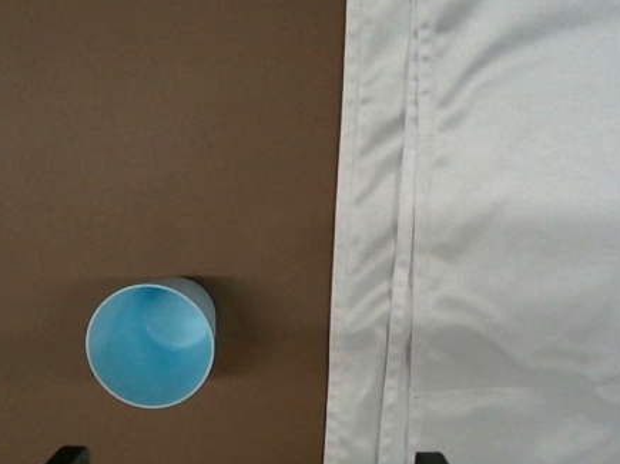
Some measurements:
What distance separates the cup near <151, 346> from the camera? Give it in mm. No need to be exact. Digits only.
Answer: 391
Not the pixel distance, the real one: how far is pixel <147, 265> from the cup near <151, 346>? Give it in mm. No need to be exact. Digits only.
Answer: 59
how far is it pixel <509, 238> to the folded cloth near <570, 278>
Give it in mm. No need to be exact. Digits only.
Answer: 55
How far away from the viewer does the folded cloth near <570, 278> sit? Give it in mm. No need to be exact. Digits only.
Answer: 408
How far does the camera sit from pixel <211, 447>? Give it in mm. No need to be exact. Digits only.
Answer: 411
